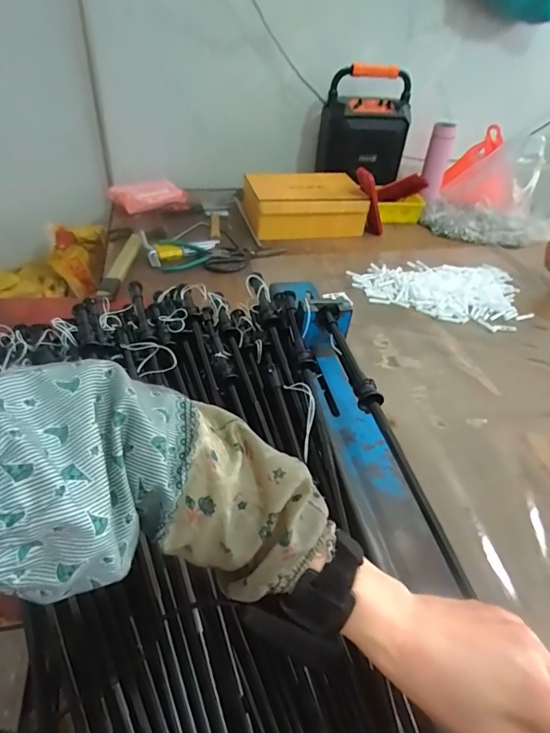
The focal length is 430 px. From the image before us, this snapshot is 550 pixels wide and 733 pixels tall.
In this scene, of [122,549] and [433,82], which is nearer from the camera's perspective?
[122,549]

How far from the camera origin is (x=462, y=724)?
23.9cm

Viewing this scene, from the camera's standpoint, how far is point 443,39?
1228mm

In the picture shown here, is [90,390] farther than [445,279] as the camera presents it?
No

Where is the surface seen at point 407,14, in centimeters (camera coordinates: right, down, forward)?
(36.9, -97.7, 119.1)

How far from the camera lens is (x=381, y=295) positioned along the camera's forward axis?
88.6 cm

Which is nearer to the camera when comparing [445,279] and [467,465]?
[467,465]

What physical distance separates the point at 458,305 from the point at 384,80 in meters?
0.64

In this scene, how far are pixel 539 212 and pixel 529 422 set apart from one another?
2.602 feet

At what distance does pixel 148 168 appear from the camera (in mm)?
1171

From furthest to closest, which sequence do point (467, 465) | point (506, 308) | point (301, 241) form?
point (301, 241) → point (506, 308) → point (467, 465)

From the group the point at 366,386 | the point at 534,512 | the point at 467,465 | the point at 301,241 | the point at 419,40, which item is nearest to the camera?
the point at 366,386

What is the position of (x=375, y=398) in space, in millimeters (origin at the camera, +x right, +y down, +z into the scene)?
(111, 36, 474)

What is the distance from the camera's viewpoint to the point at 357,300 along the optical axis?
0.87 metres

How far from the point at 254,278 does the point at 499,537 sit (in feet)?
1.53

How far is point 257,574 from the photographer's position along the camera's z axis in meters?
0.24

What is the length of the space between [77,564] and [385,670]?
0.18 meters

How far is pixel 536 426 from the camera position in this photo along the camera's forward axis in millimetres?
644

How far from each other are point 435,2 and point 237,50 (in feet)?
1.92

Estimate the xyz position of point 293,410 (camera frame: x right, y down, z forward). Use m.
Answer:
(0.023, 0.053, 0.511)

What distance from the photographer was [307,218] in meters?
1.02

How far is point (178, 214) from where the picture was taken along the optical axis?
109.3 cm

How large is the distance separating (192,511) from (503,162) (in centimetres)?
122.0
